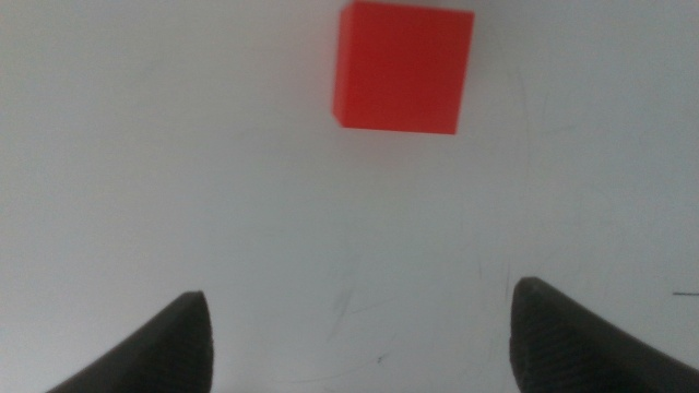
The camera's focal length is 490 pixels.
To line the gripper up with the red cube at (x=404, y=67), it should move 0.7 inches to the right and 1.9 inches up.
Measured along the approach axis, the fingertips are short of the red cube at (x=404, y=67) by 4.3 inches.
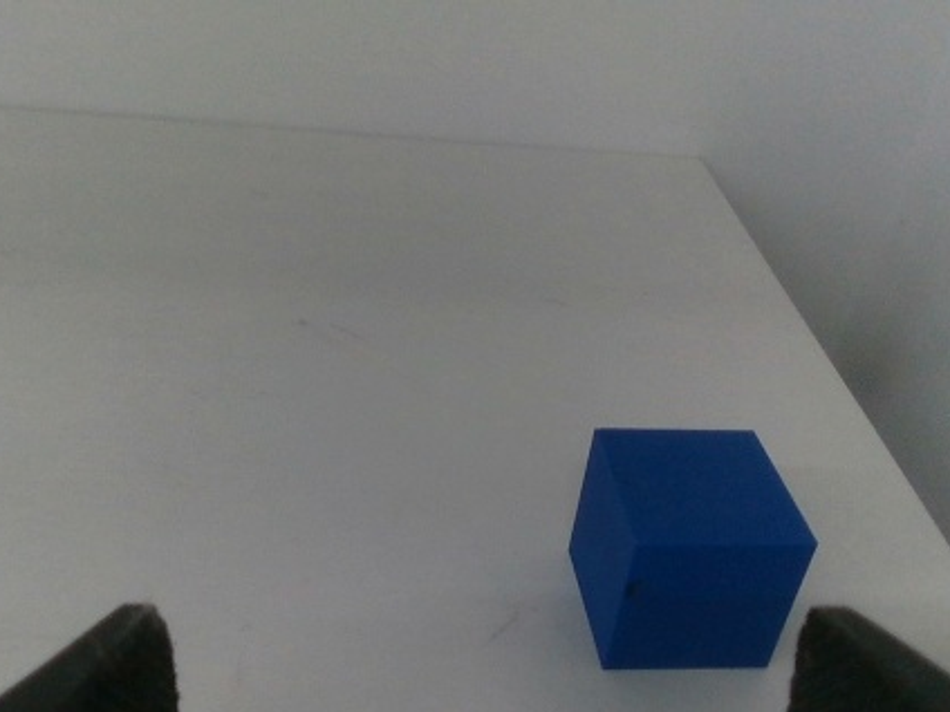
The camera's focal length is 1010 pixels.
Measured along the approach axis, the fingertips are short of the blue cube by 5.5 inches.
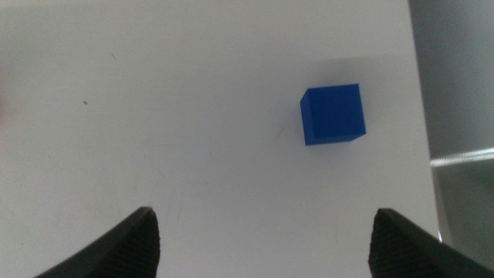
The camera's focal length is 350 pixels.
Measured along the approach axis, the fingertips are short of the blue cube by 8.3 inches.
